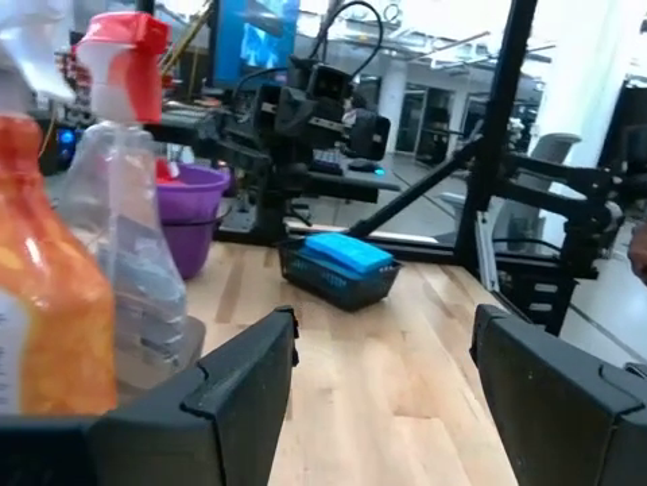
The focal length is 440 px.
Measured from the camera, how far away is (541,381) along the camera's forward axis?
75 millimetres

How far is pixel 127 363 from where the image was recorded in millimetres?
285

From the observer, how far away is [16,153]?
9.34 inches

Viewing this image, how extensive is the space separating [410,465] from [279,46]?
1.029m

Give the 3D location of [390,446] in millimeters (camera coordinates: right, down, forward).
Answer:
(53, 160, 339)

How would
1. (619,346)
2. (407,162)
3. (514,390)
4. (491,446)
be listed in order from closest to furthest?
(514,390), (491,446), (619,346), (407,162)

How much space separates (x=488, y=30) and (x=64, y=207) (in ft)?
16.677

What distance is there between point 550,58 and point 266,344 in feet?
15.616

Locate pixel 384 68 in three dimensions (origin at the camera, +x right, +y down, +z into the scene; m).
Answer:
(0.643, -1.818, 4.530)

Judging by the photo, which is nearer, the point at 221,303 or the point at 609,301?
the point at 221,303

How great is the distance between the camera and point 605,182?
78.3cm

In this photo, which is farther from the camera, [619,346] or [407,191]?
[619,346]

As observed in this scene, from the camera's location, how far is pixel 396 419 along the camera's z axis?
370 millimetres

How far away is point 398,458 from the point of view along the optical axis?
32.7 cm

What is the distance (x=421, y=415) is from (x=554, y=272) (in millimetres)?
578

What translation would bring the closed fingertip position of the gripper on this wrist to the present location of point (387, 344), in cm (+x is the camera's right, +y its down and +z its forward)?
(5.7, 9.6, 38.6)

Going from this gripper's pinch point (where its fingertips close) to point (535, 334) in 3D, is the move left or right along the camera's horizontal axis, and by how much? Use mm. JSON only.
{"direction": "right", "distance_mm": 26}

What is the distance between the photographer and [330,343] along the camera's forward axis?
0.479 metres

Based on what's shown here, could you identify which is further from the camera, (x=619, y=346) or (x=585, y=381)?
(x=619, y=346)

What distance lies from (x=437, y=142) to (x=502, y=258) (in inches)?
163.57

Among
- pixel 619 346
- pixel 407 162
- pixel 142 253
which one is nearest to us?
pixel 142 253

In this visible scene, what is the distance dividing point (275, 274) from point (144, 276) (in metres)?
0.371

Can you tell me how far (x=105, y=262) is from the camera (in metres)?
0.272

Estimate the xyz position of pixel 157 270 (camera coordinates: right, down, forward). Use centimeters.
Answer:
(-10.7, 1.8, 28.8)

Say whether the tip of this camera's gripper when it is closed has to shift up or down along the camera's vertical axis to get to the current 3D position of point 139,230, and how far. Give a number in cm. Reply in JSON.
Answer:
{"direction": "up", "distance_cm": 2.8}

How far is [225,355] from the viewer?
7.9 cm

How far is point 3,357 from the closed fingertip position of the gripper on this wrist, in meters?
0.206
